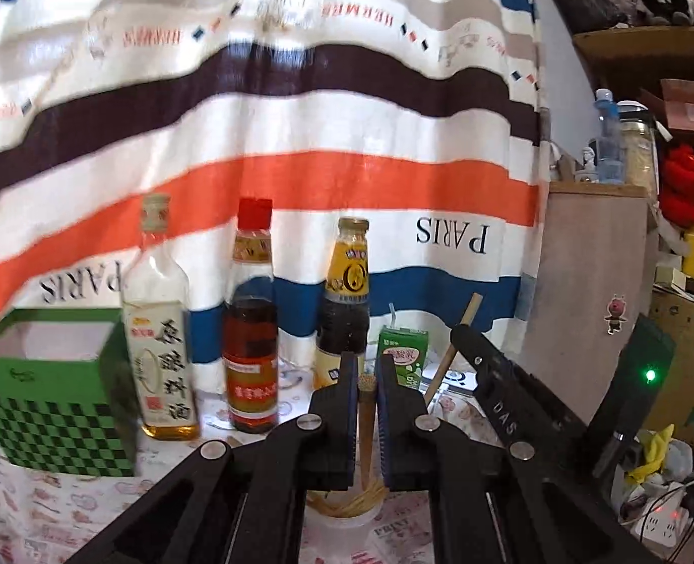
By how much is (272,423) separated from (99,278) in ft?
0.88

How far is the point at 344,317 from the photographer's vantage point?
0.33 m

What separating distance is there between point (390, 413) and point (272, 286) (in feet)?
0.81

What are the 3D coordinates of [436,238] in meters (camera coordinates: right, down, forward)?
(0.119, -0.058, 0.397)

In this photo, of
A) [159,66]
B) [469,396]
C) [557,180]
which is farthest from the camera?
[469,396]

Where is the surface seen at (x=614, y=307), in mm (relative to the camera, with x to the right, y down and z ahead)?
(341, 33, 286)

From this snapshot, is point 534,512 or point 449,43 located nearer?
point 534,512

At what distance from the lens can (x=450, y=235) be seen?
363 mm

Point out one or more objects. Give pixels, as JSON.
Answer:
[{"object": "bench", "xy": [62, 525]}]

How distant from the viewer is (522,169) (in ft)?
1.21

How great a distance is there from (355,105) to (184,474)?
1.090 ft

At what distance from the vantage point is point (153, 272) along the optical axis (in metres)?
0.24

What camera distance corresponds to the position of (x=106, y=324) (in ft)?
0.85

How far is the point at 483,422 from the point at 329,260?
0.40m

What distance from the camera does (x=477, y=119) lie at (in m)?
0.31

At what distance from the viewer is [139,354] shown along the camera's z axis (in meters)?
0.24

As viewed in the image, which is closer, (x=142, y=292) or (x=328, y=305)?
(x=142, y=292)

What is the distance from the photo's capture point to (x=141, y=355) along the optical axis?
23.9 centimetres
